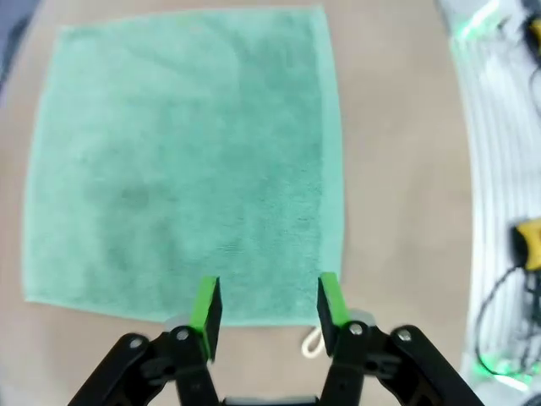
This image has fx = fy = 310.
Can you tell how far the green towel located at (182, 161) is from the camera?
~28.1 cm

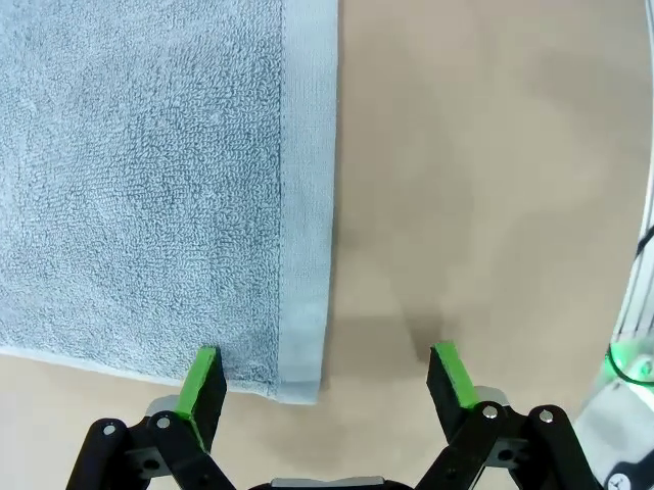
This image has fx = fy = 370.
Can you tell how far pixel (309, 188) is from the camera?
~12.4 cm

